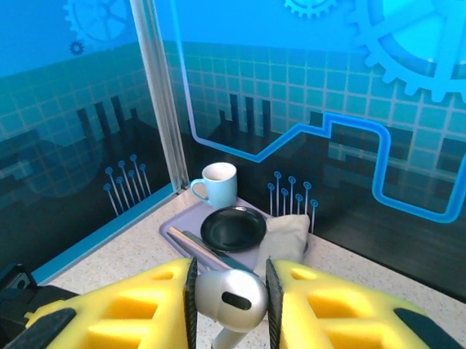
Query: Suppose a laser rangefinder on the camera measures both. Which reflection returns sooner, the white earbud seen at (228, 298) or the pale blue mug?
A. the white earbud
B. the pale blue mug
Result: A
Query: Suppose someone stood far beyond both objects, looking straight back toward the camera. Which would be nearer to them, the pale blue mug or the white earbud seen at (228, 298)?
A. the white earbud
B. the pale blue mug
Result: B
